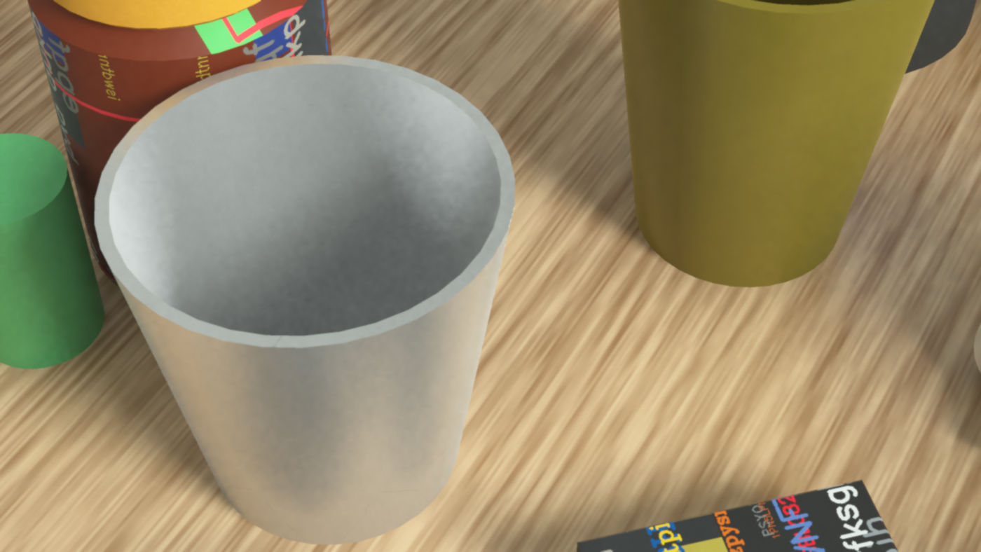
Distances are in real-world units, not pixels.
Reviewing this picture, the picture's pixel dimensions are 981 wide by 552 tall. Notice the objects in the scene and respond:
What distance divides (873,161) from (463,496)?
16.7 centimetres

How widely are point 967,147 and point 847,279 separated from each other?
0.07m

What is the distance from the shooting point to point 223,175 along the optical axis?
0.38m

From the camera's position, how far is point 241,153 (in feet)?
1.25

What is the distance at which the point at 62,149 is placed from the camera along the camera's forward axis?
18.95 inches

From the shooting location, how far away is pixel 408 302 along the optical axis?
0.41 m

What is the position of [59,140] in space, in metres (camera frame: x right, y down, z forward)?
(-0.127, -0.040, 0.484)

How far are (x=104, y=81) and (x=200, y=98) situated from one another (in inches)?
0.99

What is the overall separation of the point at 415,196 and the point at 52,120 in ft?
0.51

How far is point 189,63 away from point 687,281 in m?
0.15

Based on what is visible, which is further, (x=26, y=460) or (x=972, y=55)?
(x=972, y=55)

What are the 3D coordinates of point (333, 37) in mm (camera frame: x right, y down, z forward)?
(-49, -75, 517)

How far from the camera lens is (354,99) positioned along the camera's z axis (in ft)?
1.24

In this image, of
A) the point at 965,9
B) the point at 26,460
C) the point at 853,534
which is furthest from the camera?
the point at 965,9

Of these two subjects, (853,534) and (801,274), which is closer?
(853,534)

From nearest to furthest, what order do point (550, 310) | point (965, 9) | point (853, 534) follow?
point (853, 534)
point (550, 310)
point (965, 9)

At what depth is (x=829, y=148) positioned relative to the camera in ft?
1.31

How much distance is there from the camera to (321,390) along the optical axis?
12.93 inches

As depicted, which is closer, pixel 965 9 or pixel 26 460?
pixel 26 460

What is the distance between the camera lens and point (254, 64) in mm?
372

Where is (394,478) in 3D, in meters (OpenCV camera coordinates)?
(-0.022, 0.046, 0.369)

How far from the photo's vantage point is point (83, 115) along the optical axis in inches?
15.30
